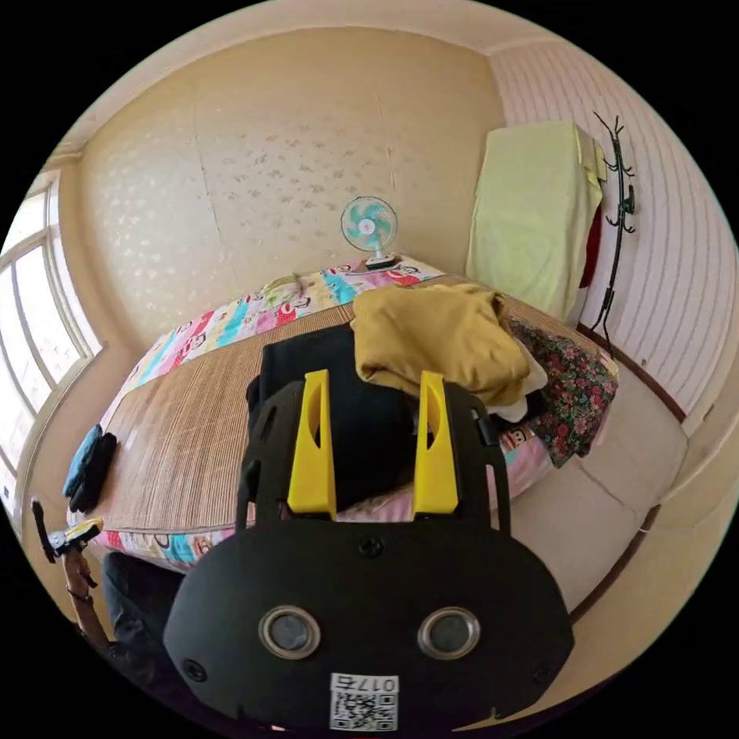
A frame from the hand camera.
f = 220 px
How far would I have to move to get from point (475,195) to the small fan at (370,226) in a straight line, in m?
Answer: 1.15
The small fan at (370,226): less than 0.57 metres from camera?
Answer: nope
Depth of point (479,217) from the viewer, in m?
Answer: 1.52
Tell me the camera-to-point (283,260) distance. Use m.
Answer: 1.39
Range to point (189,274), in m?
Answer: 1.19
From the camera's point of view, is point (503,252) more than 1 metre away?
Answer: yep
